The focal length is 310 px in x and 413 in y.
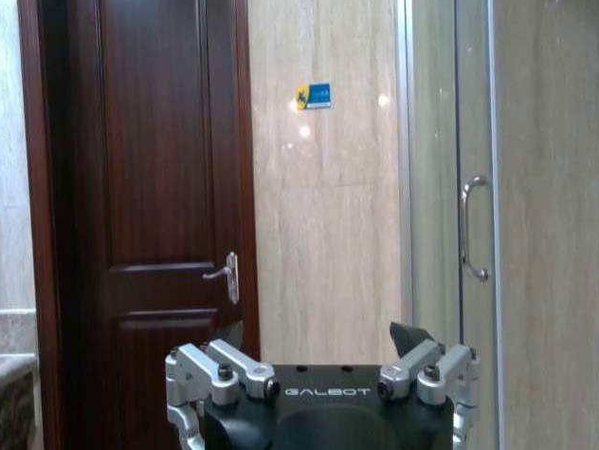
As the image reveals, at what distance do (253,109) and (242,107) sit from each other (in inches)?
1.59

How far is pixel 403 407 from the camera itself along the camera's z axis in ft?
0.389

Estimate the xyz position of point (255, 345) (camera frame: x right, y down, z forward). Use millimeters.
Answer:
(-154, 312, 1066)

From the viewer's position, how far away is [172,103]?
3.832 ft

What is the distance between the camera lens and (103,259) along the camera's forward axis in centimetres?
118.4

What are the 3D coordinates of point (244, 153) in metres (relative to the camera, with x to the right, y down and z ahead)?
(-0.193, -0.187, 1.070)

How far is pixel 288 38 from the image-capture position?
1.085 meters

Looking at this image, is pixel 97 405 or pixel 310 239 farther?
pixel 97 405

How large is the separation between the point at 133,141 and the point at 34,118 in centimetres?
30.7

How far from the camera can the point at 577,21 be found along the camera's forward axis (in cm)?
107.1

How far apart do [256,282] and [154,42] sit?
786 millimetres

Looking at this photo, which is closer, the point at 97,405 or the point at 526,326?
the point at 526,326

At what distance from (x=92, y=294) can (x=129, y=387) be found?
30.7cm

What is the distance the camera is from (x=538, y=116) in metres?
1.072

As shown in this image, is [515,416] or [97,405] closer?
[515,416]

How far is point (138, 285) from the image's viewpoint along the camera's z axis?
1.184m

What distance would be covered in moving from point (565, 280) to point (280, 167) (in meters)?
1.049

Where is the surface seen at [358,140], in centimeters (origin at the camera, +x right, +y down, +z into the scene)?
(20.6, -22.2, 107.2)

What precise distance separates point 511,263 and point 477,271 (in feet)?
1.847

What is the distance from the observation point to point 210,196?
1.170 meters

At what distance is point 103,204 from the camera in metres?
1.180
